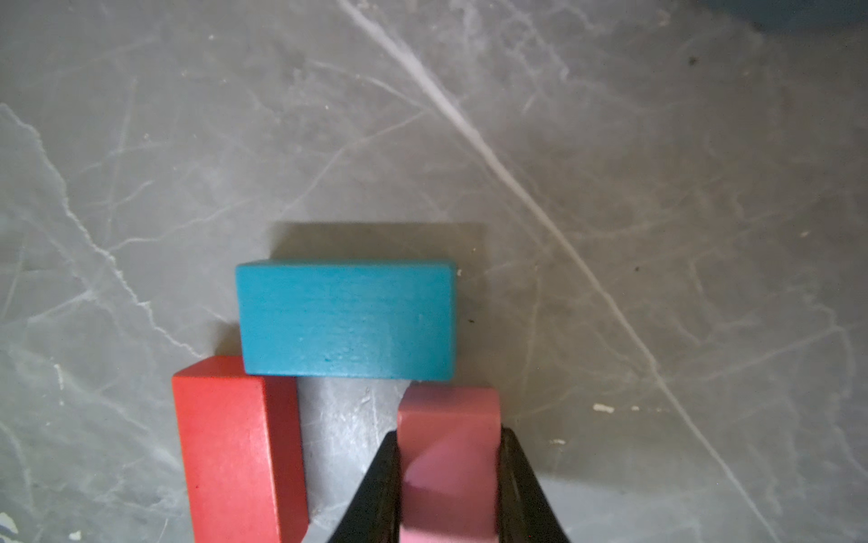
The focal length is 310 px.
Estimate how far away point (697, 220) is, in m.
0.09
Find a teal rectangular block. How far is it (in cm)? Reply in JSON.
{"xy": [347, 320], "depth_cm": 8.1}
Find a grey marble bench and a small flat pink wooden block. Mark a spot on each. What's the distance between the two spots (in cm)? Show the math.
Grey marble bench: at (610, 140), depth ≈ 8.4 cm
Small flat pink wooden block: at (448, 465), depth ≈ 8.1 cm
Gap in the image plane ≈ 9.3 cm
Depth gap = 8.4 − 8.1 = 0.3 cm
Total distance = √(gap in the image plane² + depth gap²) = √(9.3² + 0.3²) = 9.3 cm
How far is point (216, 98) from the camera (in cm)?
9.2
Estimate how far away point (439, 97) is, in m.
0.09
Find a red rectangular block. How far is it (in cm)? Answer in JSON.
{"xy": [238, 446], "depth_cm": 8.9}
